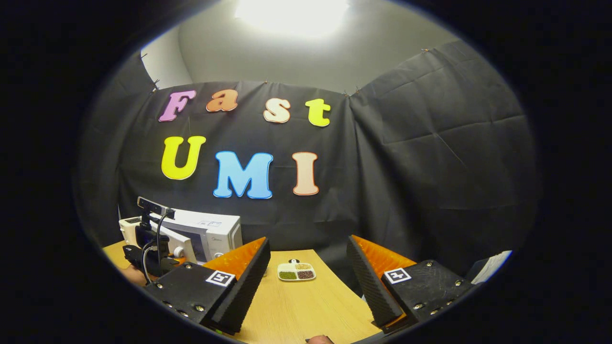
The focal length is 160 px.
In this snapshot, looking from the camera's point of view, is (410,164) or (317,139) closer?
(410,164)

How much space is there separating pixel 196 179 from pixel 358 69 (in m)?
2.159

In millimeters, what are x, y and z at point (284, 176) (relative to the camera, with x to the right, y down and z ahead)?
(-144, 10, 908)

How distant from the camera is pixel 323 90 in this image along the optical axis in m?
1.162

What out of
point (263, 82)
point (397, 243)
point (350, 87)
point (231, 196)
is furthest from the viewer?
point (350, 87)

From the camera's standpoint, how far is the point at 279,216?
0.852m

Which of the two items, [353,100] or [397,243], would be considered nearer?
[397,243]

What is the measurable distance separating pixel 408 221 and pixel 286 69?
1.955m

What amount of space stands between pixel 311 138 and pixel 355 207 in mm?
591

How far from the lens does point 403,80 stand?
2.037 ft

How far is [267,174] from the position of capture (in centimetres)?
87.6

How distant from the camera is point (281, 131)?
95.8cm

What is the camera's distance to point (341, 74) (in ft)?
4.739

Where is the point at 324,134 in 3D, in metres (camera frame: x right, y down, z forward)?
(0.115, -0.333, 1.055)

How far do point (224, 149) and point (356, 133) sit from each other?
90.2 centimetres

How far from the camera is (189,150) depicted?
72.0 centimetres

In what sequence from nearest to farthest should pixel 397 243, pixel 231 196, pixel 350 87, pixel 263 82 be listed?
1. pixel 397 243
2. pixel 231 196
3. pixel 263 82
4. pixel 350 87

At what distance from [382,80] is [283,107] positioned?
75.7 centimetres

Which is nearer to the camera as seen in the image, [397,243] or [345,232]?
[397,243]

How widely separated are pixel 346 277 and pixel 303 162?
0.918m

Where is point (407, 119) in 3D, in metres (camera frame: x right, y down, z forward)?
(0.530, -0.339, 0.644)

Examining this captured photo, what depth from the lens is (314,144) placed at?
3.324 feet

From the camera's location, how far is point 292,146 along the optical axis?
962 mm
